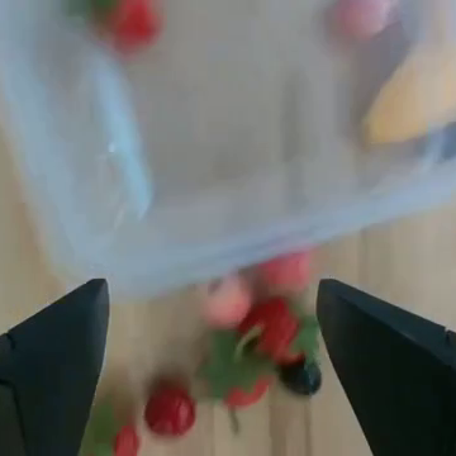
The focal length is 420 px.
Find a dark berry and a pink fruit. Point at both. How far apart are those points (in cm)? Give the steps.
Dark berry: at (302, 375), depth ≈ 21.0 cm
Pink fruit: at (228, 295), depth ≈ 19.8 cm
Difference in the image plane ≈ 5.8 cm
Depth difference = 21.0 − 19.8 = 1.2 cm
Total distance = √(difference in the image plane² + depth difference²) = √(5.8² + 1.2²) = 5.9 cm
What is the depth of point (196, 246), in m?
0.215
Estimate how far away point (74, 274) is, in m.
0.208
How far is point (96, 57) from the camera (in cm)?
19.8
